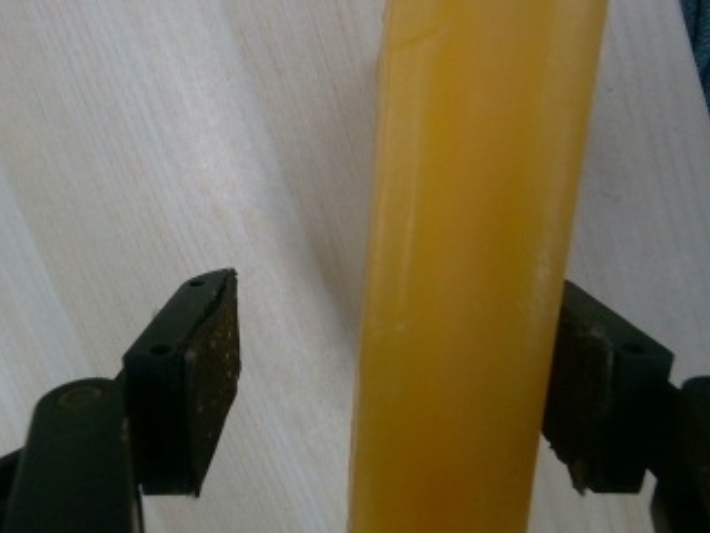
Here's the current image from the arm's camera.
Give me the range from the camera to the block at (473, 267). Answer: 7.7 cm
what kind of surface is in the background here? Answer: It's a pale surface with a wood-grain look.
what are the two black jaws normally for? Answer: They're for gripping and holding objects.
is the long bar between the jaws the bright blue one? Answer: No, the bar between the jaws is orange-yellow, not blue.
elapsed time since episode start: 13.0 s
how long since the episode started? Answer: It's been 13.0 s since the episode started.
